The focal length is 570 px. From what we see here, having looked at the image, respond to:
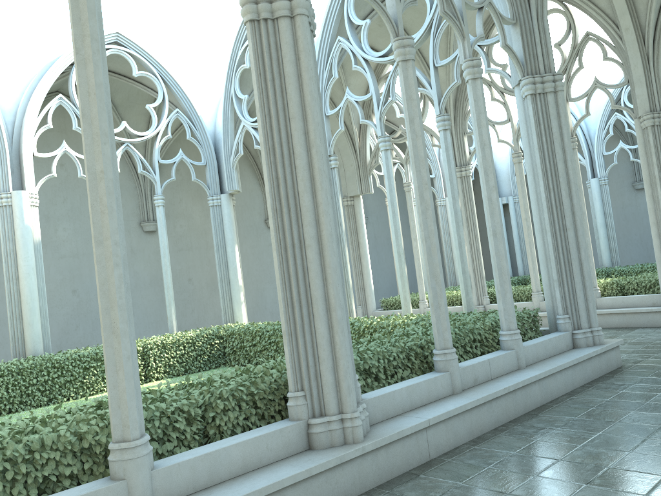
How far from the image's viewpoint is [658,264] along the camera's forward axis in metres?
11.1

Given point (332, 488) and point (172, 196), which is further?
point (172, 196)

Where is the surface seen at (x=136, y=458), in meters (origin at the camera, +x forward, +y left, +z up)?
(3.51, 1.19, -1.29)

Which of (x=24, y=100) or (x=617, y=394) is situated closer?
(x=617, y=394)

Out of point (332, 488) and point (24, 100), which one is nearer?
point (332, 488)

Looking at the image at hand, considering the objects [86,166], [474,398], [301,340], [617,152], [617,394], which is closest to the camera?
[86,166]

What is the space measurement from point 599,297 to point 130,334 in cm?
1094

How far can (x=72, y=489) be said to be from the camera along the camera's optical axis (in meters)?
3.42

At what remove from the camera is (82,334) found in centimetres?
1563

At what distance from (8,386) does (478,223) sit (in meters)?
23.2

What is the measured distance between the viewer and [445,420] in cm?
514

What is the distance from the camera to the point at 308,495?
402 centimetres

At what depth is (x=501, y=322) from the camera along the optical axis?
677cm

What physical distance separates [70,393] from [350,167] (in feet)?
32.4

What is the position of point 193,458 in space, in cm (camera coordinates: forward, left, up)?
(380, 91, -140)

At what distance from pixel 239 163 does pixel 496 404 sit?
15.6 meters

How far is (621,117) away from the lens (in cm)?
1954

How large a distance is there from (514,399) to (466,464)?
146 cm

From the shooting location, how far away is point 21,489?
3.46m

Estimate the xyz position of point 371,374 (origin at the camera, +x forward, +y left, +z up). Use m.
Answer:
(5.62, -0.40, -1.25)

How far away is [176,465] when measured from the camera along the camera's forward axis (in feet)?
12.2

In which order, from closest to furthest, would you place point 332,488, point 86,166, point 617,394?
point 86,166 < point 332,488 < point 617,394

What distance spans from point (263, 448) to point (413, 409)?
66.8 inches
